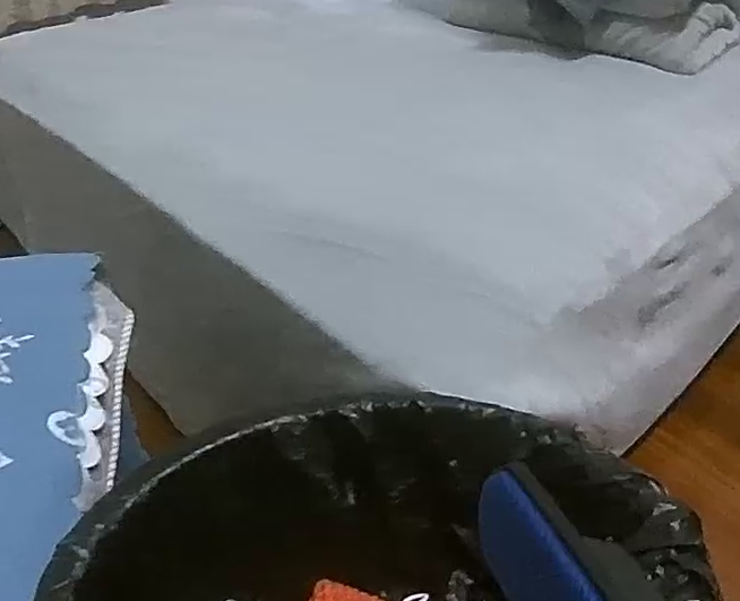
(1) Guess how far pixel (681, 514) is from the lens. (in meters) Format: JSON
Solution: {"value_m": 0.335}
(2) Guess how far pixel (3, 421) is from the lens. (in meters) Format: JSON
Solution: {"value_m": 0.421}
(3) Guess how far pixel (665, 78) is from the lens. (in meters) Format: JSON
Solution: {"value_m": 1.275}
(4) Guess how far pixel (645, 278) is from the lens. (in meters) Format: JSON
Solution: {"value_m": 0.771}
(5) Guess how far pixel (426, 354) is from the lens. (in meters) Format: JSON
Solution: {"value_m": 0.598}
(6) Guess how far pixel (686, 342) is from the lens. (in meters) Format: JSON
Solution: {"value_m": 0.957}
